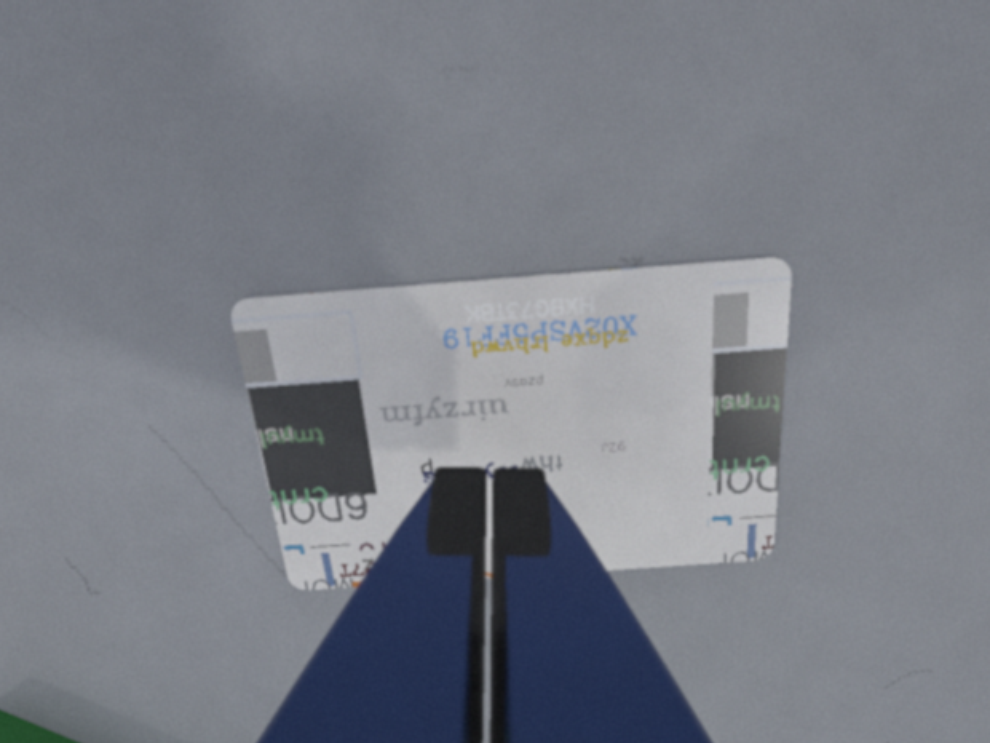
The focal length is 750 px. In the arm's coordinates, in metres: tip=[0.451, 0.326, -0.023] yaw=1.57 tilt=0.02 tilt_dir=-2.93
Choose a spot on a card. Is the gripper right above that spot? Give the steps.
Card: at (526, 385)
Going straight down, the gripper lands at: (490, 449)
Gap right in the picture ≈ 0.006 m
Gap up in the picture ≈ 0.011 m
Picture right, in the arm's axes = (cos(yaw), sin(yaw)) = (cos(1.57), sin(1.57)) = (0.001, 1.000)
Picture up, in the arm's axes = (-sin(yaw), cos(yaw)) = (-1.000, 0.001)
Move = gap right * picture right + gap up * picture up = 0.006 * (0.001, 1.000) + 0.011 * (-1.000, 0.001) = (-0.011, 0.006) m
Target = tip + move = (0.451, 0.326) + (-0.011, 0.006) = (0.440, 0.332) m
Length of the move = sqrt((-0.011)^2 + 0.006^2) = 0.013 m
Lined up (within 0.02 m)? 0.013 < 0.02, so yes
